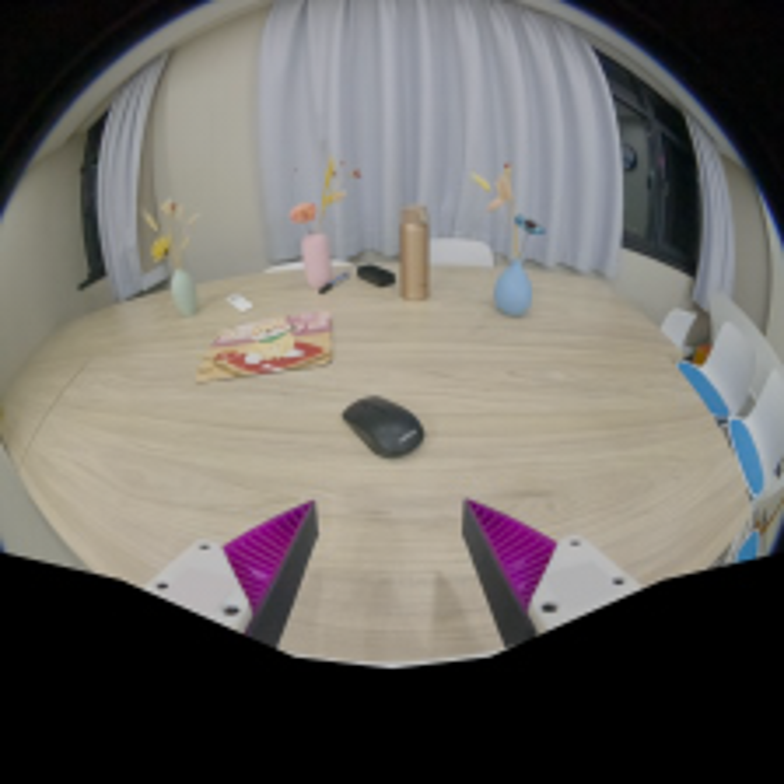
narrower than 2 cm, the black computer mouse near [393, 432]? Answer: no
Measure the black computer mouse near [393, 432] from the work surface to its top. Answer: It's 3.1 cm tall.
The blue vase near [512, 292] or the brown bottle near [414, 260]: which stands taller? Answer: The brown bottle is taller.
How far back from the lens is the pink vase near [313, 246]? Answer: Maybe 67.8 cm.
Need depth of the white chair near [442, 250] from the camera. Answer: Roughly 119.9 cm.
